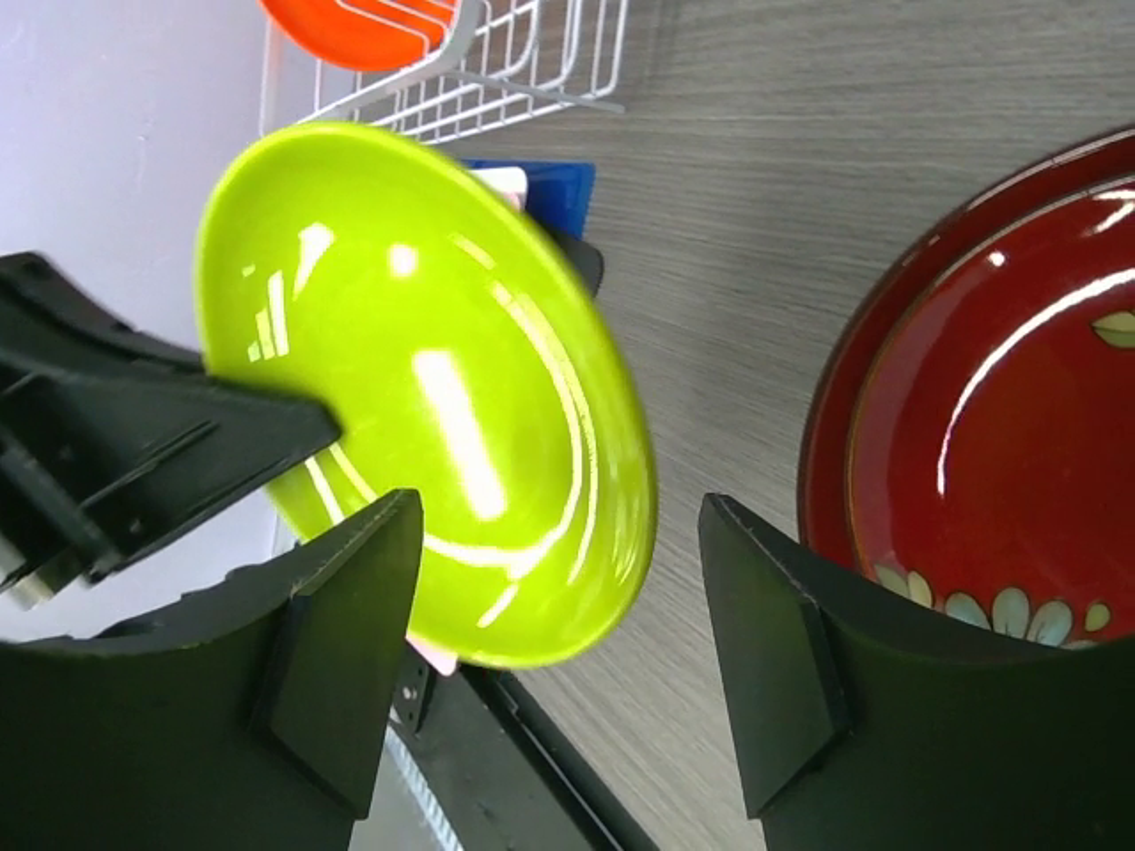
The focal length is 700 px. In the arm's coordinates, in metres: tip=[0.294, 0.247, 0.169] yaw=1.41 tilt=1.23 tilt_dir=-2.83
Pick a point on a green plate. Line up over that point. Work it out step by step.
Green plate: pixel (373, 284)
Where the gripper would land: (617, 509)
Error right in the image ≈ -0.053 m
Error up in the image ≈ 0.058 m
Image right, in the arm's axes = (cos(yaw), sin(yaw)) = (cos(1.41), sin(1.41)) = (0.160, 0.987)
Image up, in the arm's axes = (-sin(yaw), cos(yaw)) = (-0.987, 0.160)
Move = error right × image right + error up × image up = -0.053 × (0.160, 0.987) + 0.058 × (-0.987, 0.160) = (-0.066, -0.043) m
New position = tip + move = (0.294, 0.247) + (-0.066, -0.043) = (0.228, 0.204) m
Distance to move = √((-0.066)² + (-0.043)²) = 0.079 m
Lined up before moving (within 0.02 m)? 0.079 ≥ 0.02, so no
